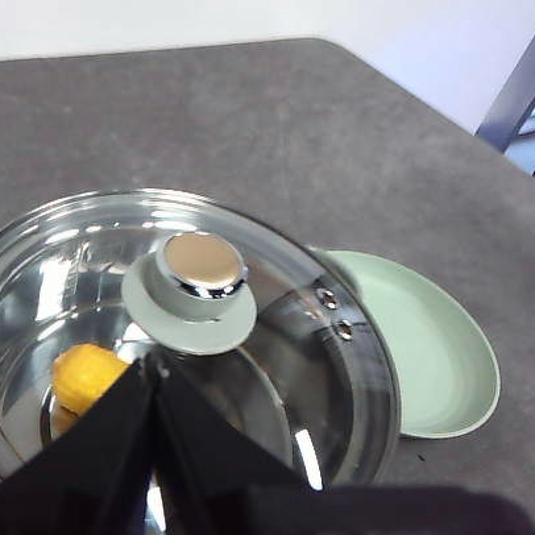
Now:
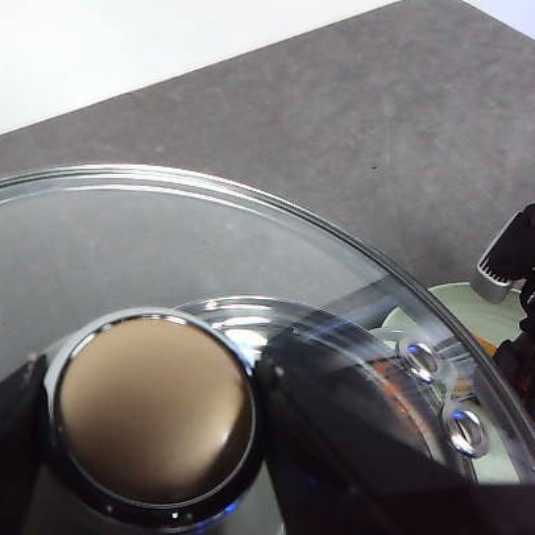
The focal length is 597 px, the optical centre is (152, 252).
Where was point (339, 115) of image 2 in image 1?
[240, 113]
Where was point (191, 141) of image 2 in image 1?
[100, 109]
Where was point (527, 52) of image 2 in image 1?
[398, 95]
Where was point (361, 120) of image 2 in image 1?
[259, 120]
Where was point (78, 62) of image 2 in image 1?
out of view
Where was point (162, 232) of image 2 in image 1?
out of view
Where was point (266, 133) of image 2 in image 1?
[173, 115]
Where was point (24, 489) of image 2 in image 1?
on the gripper
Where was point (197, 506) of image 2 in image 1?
moved
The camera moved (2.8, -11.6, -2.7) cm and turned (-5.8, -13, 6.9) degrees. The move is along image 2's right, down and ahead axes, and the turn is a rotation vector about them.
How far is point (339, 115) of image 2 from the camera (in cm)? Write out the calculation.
In image 1: (240, 113)
Lens distortion: small
Without the rotation = (240, 113) rotated by (5.8, 13, -6.9) degrees = (367, 18)
Disparity in y = 18 − 115 = -97 px
Pixels from centre = 18 − 252 = -234 px
Depth = (focal length × move down − pixels from centre × move ahead) / disparity = (597 × (-11.6) − (-234) × (-2.7)) / (-97) = (-6925.2 − 631.8) / (-97) = -7557 / (-97) = 77.9 cm
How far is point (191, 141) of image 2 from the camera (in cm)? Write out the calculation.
In image 1: (100, 109)
Lens distortion: small
Without the rotation = (100, 109) rotated by (5.8, 13, -6.9) degrees = (215, 42)
Disparity in y = 42 − 141 = -99 px
Pixels from centre = 42 − 252 = -210 px
Depth = (focal length × move down − pixels from centre × move ahead) / disparity = (597 × (-11.6) − (-210) × (-2.7)) / (-99) = (-6925.2 − 567) / (-99) = -7492.2 / (-99) = 75.7 cm
